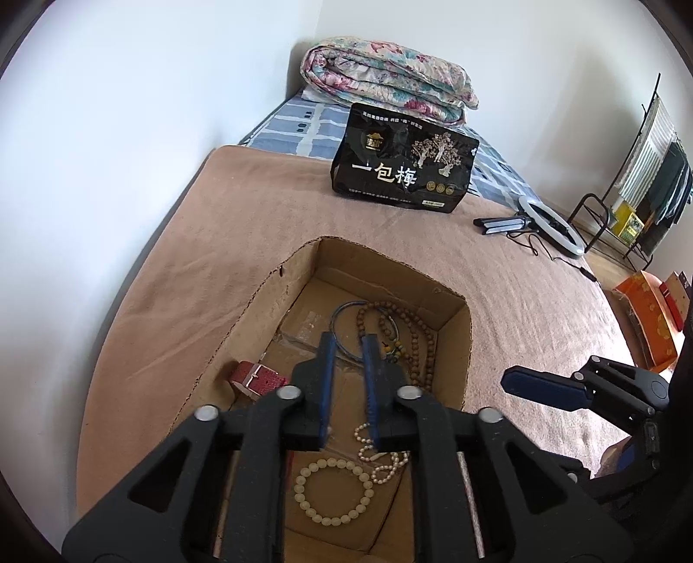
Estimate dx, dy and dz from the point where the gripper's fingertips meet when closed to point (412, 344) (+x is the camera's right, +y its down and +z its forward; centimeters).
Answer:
(6.6, 3.7, 13.0)

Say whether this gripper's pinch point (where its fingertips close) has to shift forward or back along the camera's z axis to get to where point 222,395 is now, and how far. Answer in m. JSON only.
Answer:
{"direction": "forward", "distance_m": 0.037}

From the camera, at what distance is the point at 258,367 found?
16.3cm

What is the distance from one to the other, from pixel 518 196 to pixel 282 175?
2.233ft

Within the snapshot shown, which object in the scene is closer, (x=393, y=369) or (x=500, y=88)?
(x=393, y=369)

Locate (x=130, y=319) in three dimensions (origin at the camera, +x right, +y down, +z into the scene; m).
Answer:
(-0.220, 0.046, 0.202)

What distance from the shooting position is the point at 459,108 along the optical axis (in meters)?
0.889

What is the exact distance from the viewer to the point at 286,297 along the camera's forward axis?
0.243 m

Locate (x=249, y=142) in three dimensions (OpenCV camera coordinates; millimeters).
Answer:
(-226, -303, 537)

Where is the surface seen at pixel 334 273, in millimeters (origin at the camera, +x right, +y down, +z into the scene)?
(-14, 0, 282)

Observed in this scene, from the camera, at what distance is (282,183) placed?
1.343ft

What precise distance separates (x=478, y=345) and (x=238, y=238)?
0.320 m

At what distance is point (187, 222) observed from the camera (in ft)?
1.006

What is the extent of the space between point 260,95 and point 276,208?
1.551 ft

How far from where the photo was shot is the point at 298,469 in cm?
16.1

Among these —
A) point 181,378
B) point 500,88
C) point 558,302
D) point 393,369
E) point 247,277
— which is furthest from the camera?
point 500,88

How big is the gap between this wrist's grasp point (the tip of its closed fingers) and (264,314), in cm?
10.6

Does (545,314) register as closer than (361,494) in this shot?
No

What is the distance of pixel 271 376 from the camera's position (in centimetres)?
16.0

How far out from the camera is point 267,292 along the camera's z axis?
208 millimetres

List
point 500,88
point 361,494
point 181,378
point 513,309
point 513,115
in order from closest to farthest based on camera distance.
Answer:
point 361,494 → point 181,378 → point 513,309 → point 500,88 → point 513,115

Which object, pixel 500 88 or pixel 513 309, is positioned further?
pixel 500 88

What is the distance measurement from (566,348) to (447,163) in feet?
1.204

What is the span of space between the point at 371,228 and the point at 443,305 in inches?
6.84

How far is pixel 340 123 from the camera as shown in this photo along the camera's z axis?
73.6cm

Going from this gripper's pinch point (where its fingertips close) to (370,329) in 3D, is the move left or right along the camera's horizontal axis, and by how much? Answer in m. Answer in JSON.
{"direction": "right", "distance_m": 0.023}

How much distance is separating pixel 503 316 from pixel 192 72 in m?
0.569
